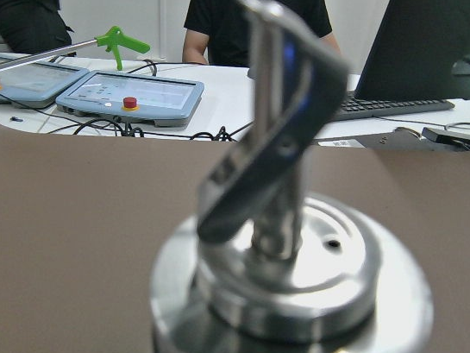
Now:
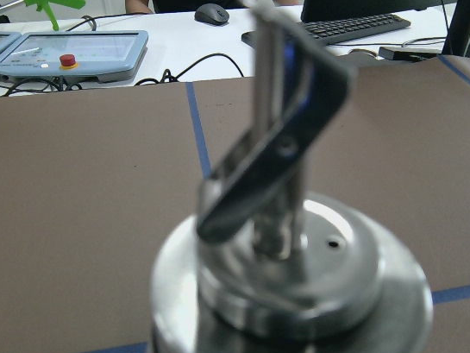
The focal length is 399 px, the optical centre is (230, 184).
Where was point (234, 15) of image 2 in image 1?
hidden
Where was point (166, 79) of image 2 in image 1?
[221, 135]
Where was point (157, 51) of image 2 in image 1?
[210, 103]
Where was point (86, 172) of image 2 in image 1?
[145, 218]
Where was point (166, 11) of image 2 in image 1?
[220, 64]
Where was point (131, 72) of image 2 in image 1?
[185, 121]
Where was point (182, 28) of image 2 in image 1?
[235, 83]
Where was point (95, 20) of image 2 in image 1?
[156, 65]
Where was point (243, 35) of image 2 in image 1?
hidden
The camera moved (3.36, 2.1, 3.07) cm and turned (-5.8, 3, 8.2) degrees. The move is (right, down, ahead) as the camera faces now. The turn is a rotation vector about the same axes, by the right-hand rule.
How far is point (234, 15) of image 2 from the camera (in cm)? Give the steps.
In image 1: hidden, so can't triangulate
Depth by eye ≈ 114.7 cm
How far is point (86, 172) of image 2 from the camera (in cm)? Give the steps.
In image 1: (145, 218)
Lens distortion: small
Corrected for the turn = (145, 218) rotated by (5.8, -3, -8.2) degrees = (126, 191)
Disparity in x = 126 - 86 = 40 px
Pixels from centre = 126 - 230 = -104 px
Depth = (focal length · move right - pixels from centre · move ahead) / disparity = (399 · 3.36 - (-104) · 3.07) / 40 = (1340.64 - (-319.28)) / 40 = 1659.92 / 40 = 41.5 cm
